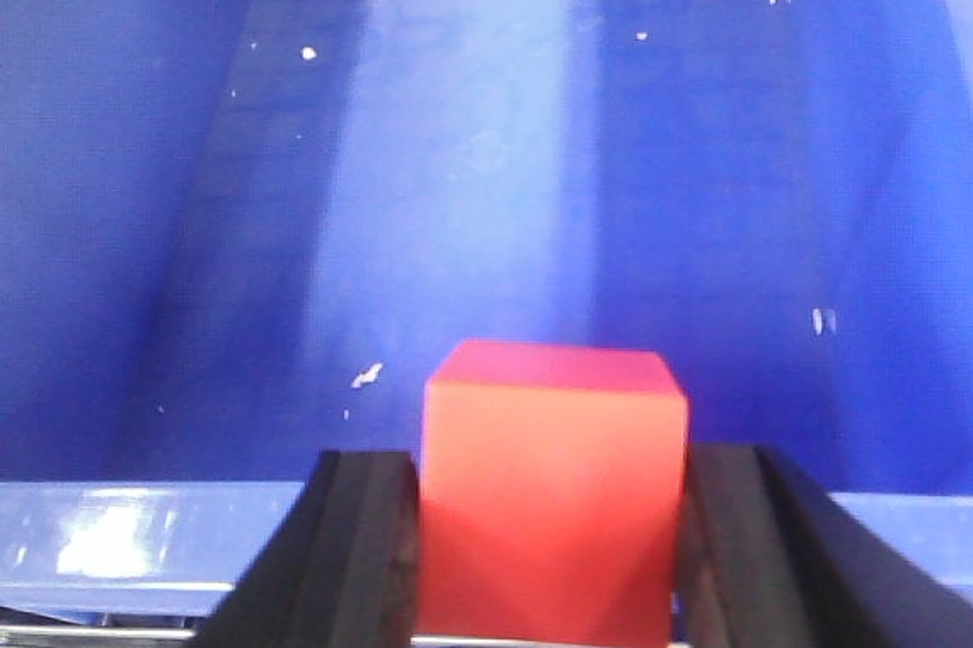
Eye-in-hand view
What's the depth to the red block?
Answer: The red block sits about 10.2 cm away.
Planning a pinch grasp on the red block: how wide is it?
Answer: Somewhere near 3.1 cm.
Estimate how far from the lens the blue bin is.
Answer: Around 18.2 cm.
